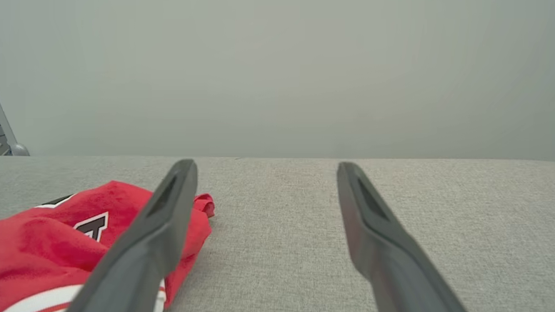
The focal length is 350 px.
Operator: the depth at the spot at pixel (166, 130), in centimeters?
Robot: 71.4 cm
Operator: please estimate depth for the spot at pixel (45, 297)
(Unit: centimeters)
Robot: 18.2 cm
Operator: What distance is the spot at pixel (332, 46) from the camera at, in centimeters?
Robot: 57.4 cm
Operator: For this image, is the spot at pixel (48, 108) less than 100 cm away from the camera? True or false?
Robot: True
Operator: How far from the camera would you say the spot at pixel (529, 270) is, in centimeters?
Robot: 27.6 cm
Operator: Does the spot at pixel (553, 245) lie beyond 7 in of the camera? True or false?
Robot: True
